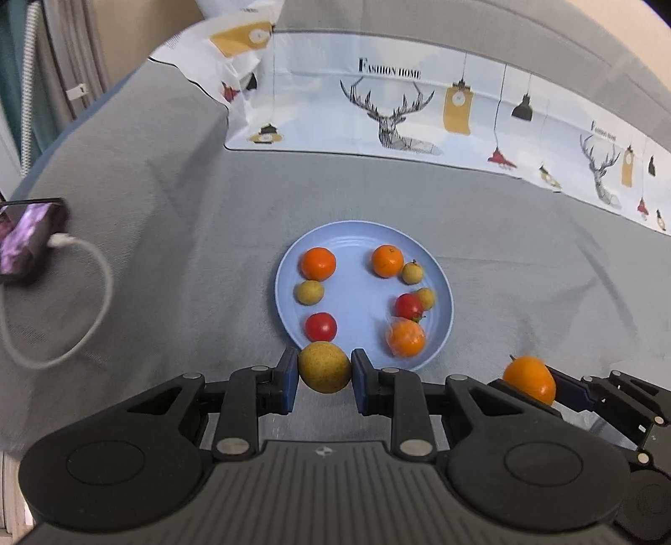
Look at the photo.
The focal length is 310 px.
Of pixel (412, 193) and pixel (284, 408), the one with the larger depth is pixel (412, 193).
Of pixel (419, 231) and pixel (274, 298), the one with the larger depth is pixel (419, 231).
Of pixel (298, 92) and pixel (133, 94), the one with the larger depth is pixel (298, 92).
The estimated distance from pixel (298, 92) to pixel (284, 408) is 23.8 inches.
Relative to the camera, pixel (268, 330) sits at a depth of 12.4 inches.
